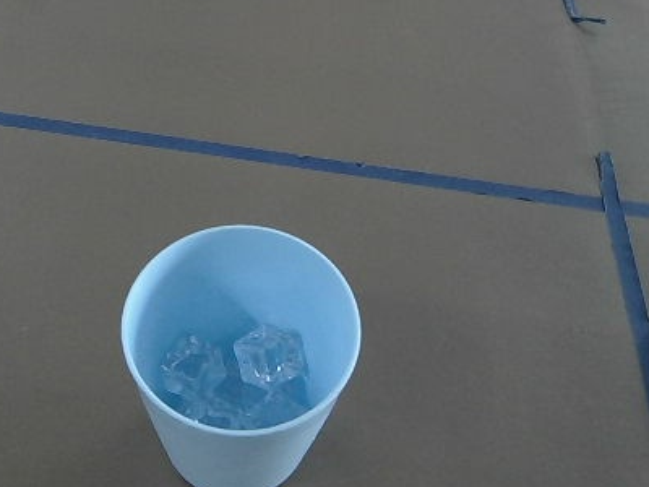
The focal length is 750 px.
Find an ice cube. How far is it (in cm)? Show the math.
Position in the image: (271, 356)
Opposite edges: (239, 362), (302, 347)
Span in pixels = √((302 − 239)² + (362 − 347)²) = 65 px
True span ≈ 2.5 cm
Depth = focal length × true span ÷ span in pixels = 750 × 2.5 ÷ 65 = 28.8 cm
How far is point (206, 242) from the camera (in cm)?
26.6
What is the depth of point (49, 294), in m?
0.345
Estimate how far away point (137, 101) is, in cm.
43.5
